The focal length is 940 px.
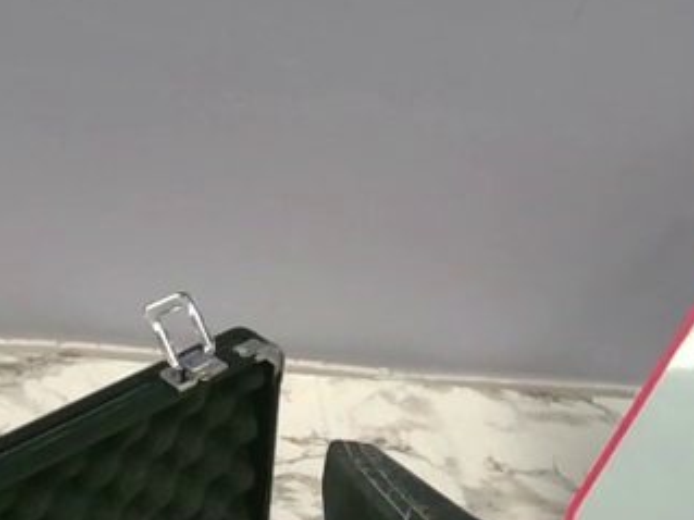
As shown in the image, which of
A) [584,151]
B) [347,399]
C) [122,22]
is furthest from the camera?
[347,399]

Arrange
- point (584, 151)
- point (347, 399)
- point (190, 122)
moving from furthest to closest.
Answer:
point (347, 399), point (584, 151), point (190, 122)

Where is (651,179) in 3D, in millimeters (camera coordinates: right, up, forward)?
(214, 56, 744)

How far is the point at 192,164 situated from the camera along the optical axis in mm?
663

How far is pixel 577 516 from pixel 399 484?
0.605 metres

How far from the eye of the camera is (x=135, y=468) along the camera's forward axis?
0.414 metres

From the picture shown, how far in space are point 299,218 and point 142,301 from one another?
140 mm

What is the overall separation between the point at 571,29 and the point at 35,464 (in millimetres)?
460

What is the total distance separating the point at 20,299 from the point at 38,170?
11.9 cm

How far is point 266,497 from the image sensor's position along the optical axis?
48.7cm

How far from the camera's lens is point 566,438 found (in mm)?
798

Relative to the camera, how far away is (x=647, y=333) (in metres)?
0.847

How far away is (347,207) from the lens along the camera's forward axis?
71.1 cm

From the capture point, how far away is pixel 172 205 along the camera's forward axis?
2.239ft

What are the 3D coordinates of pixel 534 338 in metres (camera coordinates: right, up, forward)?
(0.151, -0.067, 0.828)

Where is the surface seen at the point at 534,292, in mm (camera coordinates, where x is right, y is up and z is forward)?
(144, -28, 794)

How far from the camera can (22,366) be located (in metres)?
0.703

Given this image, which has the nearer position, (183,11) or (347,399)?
(183,11)

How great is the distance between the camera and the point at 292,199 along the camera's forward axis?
27.49 inches

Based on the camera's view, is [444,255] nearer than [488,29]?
No

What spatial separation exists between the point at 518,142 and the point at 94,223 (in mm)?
307

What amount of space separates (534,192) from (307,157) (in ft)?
0.564

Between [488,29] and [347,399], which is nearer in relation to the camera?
[488,29]
